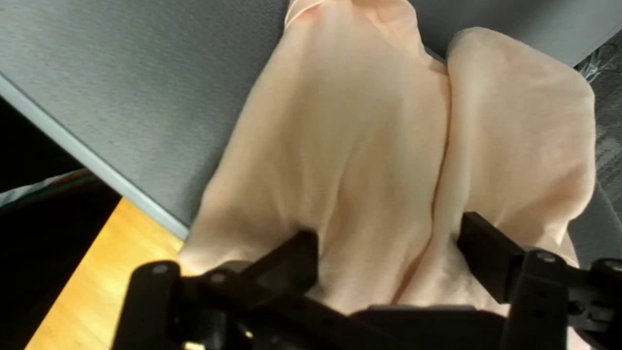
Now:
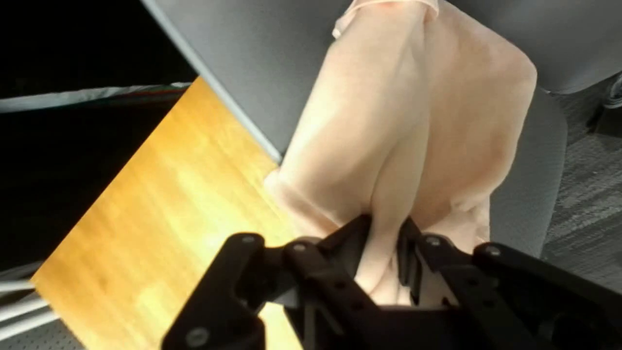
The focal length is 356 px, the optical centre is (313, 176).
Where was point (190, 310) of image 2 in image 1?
on the gripper
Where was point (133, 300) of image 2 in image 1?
out of view
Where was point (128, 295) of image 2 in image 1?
out of view
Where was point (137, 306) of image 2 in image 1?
out of view
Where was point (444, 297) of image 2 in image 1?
on the gripper
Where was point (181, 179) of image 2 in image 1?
hidden
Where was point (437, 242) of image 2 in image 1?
on the gripper
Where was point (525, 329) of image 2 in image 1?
on the gripper
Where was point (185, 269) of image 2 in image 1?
out of view
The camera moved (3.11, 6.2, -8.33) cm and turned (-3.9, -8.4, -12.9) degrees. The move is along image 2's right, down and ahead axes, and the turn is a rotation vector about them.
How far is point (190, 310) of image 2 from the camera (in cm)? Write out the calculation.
In image 1: it moves with the camera, so can't triangulate
Estimated depth ≈ 9.0 cm
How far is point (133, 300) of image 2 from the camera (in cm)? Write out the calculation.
In image 1: out of view, so can't triangulate
Estimated depth ≈ 56.5 cm
